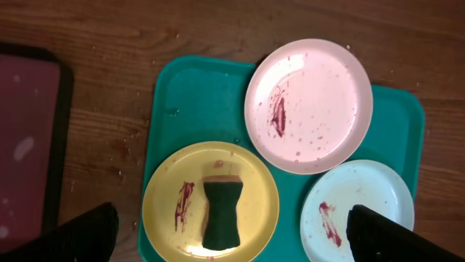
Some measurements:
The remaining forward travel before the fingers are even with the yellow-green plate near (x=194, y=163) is 207 mm.
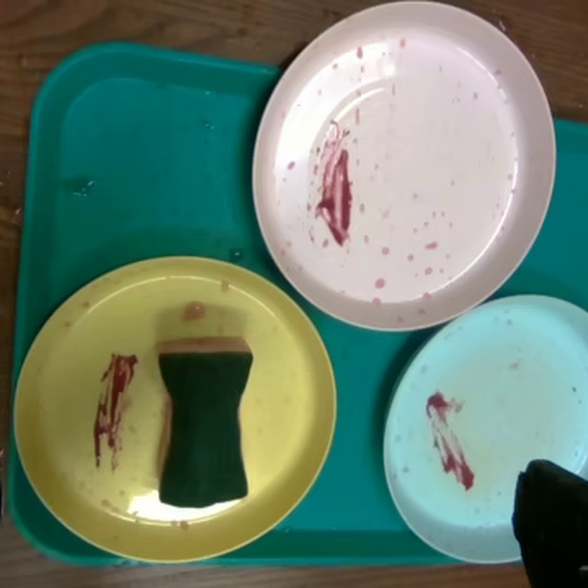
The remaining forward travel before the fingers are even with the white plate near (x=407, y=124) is 257 mm.
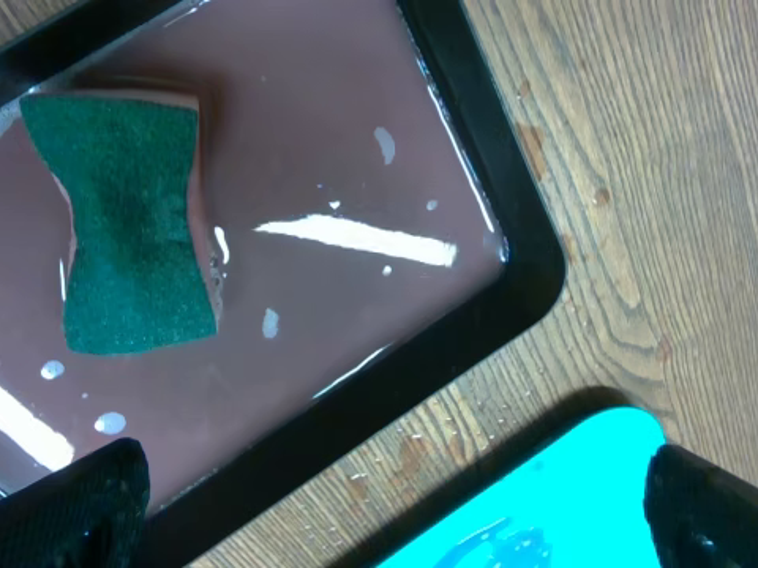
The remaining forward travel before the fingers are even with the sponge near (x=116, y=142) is 100 mm.
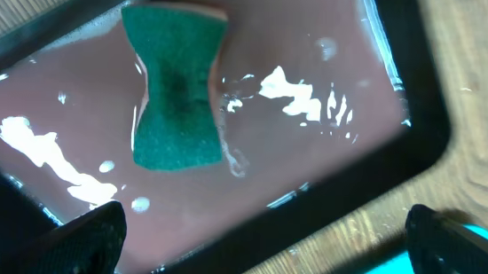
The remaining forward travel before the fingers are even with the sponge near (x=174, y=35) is 77 mm.
